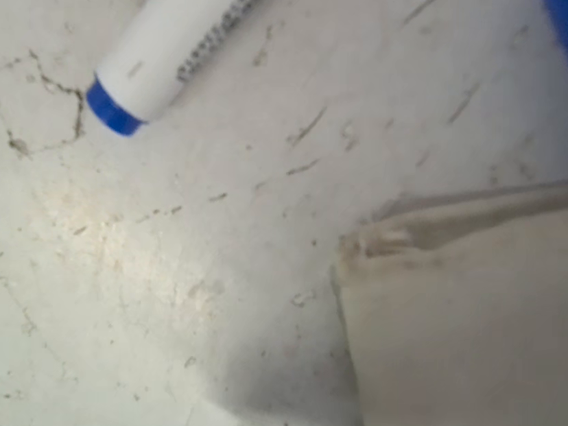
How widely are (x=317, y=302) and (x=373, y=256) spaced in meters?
0.016

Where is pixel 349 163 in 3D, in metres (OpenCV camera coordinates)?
(0.011, -0.009, 0.091)

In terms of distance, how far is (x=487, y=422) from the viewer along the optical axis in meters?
0.100

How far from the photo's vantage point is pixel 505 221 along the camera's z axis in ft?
0.293

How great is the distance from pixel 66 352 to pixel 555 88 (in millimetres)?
114

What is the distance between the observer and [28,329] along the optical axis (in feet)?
0.357

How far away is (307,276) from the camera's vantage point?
0.321 ft

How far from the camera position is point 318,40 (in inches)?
3.35

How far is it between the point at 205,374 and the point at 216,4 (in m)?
0.075

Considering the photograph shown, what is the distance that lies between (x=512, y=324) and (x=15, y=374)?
116 millimetres

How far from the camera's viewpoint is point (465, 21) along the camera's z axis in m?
0.083

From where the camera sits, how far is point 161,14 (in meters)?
0.075

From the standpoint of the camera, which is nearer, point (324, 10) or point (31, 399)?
point (324, 10)

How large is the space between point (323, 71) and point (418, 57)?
0.62 inches

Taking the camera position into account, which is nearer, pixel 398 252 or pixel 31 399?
pixel 398 252

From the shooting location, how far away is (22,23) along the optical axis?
8.9cm

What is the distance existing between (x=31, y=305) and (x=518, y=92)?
0.364 feet

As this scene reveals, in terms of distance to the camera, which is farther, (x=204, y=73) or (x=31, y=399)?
(x=31, y=399)

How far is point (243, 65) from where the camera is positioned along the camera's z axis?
8.7 cm

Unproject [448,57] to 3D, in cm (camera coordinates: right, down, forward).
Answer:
(2.7, -2.5, 8.4)

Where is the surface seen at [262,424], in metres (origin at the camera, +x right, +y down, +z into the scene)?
(-0.006, 0.046, 0.109)
